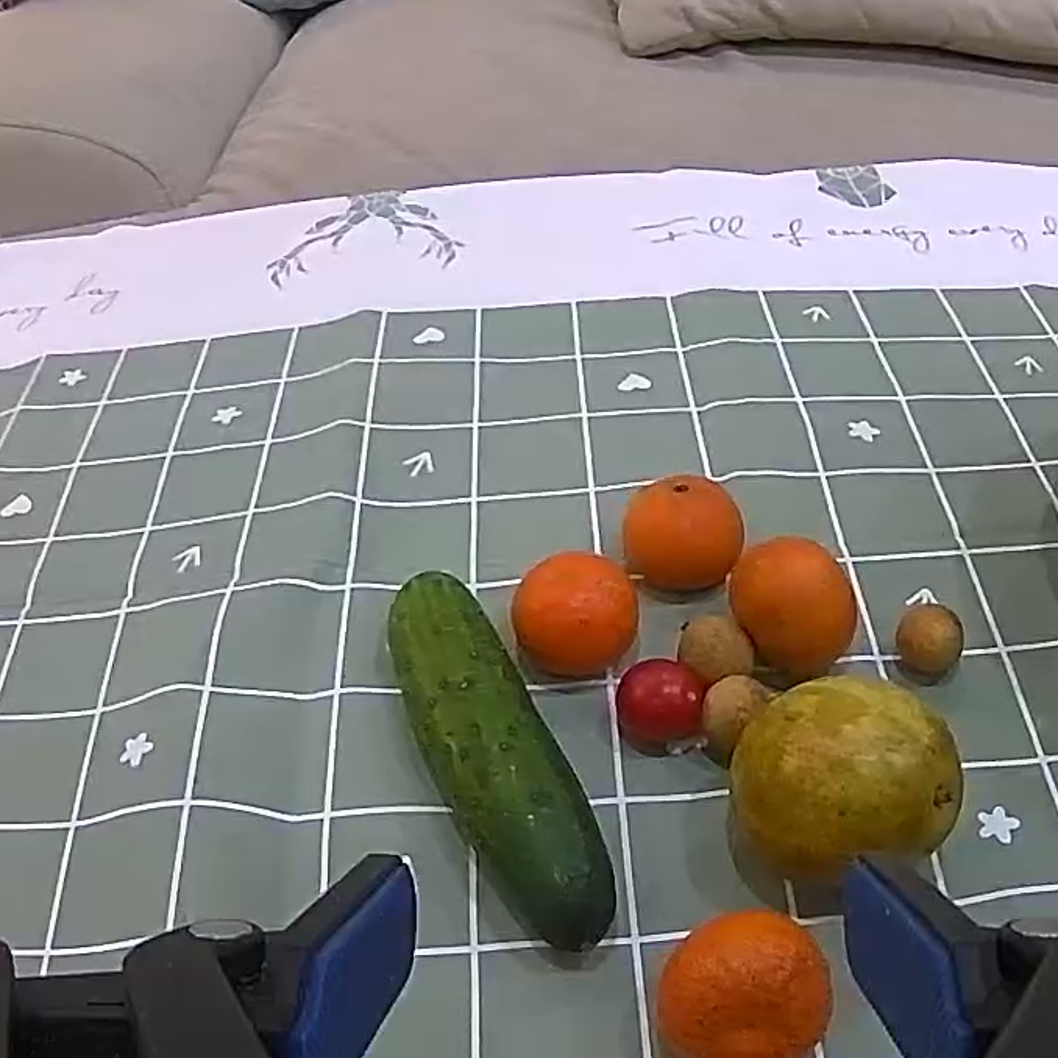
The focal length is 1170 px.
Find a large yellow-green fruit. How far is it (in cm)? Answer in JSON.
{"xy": [844, 777], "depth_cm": 30.5}
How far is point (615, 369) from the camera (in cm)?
53.2
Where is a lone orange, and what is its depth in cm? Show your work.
Location: (743, 996)
Opposite edges: (652, 1007), (832, 987)
Size in the image = √((832 - 652)² + (1007 - 987)²) = 181 px
Real size ≈ 4.8 cm
Depth = focal length · real size / size in the image = 1170 · 4.8 / 181 = 31.0 cm
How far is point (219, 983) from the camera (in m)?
0.089
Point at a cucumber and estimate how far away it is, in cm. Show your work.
Location: (501, 757)
Opposite edges: (439, 795), (554, 735)
Size in the image = √((554 - 439)² + (795 - 735)²) = 130 px
Real size ≈ 3.9 cm
Depth = focal length · real size / size in the image = 1170 · 3.9 / 130 = 35.1 cm
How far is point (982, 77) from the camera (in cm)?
78.5
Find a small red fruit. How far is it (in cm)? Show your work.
Location: (657, 702)
Opposite edges: (653, 756), (666, 658)
Size in the image = √((666 - 653)² + (756 - 658)²) = 99 px
Real size ≈ 3.2 cm
Depth = focal length · real size / size in the image = 1170 · 3.2 / 99 = 37.8 cm
